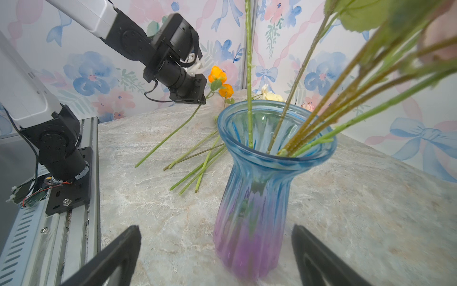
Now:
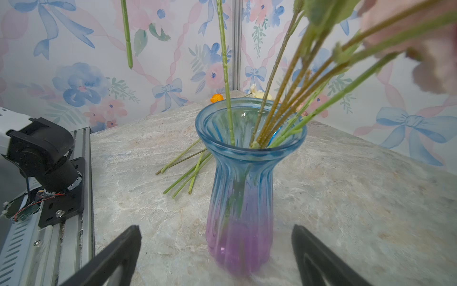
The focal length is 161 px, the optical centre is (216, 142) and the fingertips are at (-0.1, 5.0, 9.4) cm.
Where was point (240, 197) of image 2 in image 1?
[256, 203]
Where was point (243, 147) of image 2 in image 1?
[265, 152]
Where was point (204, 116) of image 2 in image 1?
[225, 117]
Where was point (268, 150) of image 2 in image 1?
[296, 160]
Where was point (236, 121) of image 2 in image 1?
[255, 124]
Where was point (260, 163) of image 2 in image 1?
[285, 172]
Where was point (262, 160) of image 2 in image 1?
[289, 169]
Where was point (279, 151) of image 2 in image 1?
[308, 162]
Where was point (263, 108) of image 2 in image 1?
[286, 112]
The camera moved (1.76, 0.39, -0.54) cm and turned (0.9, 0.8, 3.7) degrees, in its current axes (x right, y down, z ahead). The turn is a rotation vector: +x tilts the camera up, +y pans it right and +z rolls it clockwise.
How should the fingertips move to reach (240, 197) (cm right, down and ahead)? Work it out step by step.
In image 1: (256, 203)
Lens distortion: small
With the camera's turn undone = (256, 203) rotated by (-0.9, -0.8, -3.7) degrees = (258, 203)
Shift in x = 258 - 240 = 18 px
Pixels from centre = 258 - 216 = 42 px
Depth = (focal length * move right - pixels from centre * move ahead) / shift = (161 * 1.76 - 42 * (-0.54)) / 18 = (283.36 - (-22.68)) / 18 = 306.04 / 18 = 17.0 cm
Right of the camera ≈ 2.6 cm
Down from the camera ≈ 5.4 cm
Offset = (right, down, depth) - fingertips = (2.6, 5.4, 17.0) - (-0.1, 5.0, 9.4) = (2.7, 0.4, 7.6) cm
Is that point where the fingertips would close? no
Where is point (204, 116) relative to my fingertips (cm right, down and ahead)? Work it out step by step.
In image 1: (225, 117)
Lens distortion: small
With the camera's turn undone = (225, 117) rotated by (-0.9, -0.8, -3.7) degrees = (221, 119)
Shift in x = 221 - 204 = 17 px
Pixels from centre = 221 - 216 = 5 px
Depth = (focal length * move right - pixels from centre * move ahead) / shift = (161 * 1.76 - 5 * (-0.54)) / 17 = (283.36 - (-2.7)) / 17 = 286.06 / 17 = 16.8 cm
Right of the camera ≈ -1.3 cm
Down from the camera ≈ -2.5 cm
Offset = (right, down, depth) - fingertips = (-1.3, -2.5, 16.8) - (-0.1, 5.0, 9.4) = (-1.2, -7.5, 7.4) cm
Is that point where the fingertips would close? no
